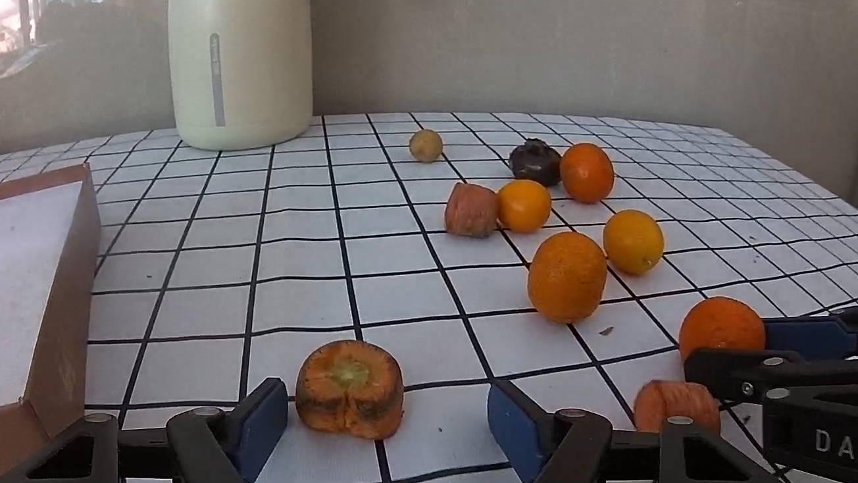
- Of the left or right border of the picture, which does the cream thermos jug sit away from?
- Right
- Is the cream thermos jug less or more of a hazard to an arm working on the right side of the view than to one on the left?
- Less
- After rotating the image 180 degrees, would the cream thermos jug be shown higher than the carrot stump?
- No
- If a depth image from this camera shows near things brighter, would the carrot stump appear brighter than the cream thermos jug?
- Yes
